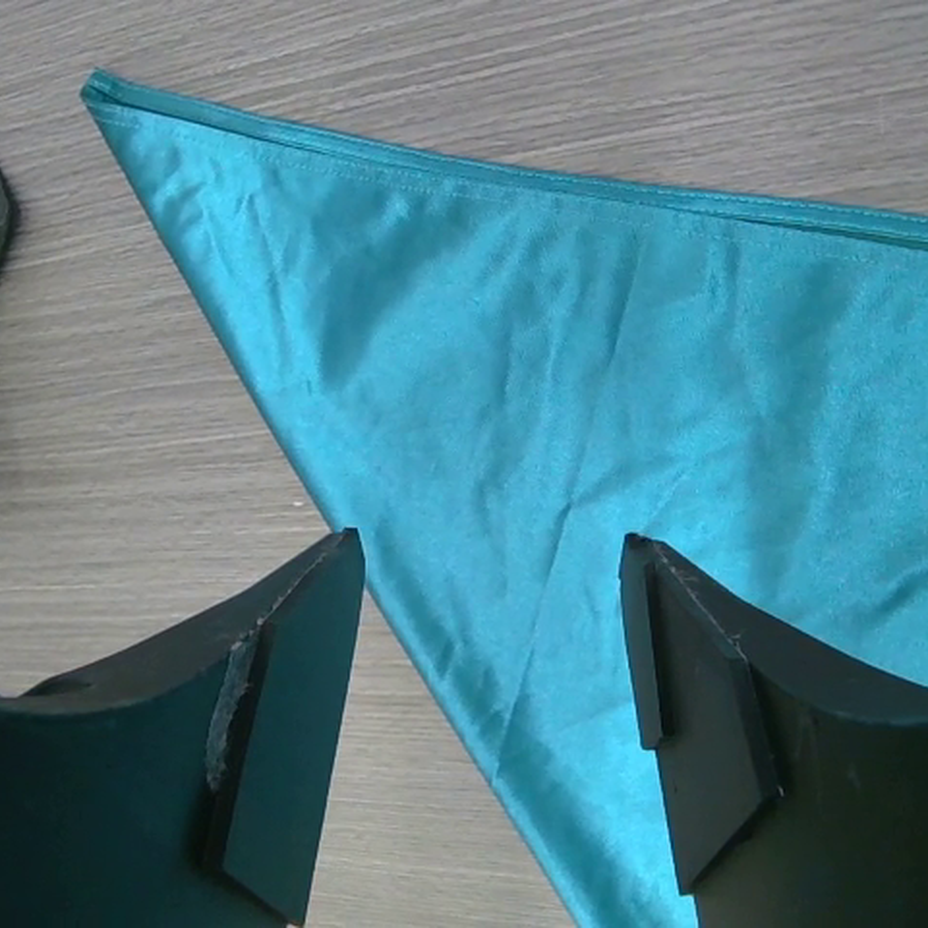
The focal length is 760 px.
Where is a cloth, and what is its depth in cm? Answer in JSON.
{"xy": [511, 368], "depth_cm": 29.6}
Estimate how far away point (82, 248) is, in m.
0.347
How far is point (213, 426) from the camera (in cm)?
34.1
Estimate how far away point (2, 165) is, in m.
0.352
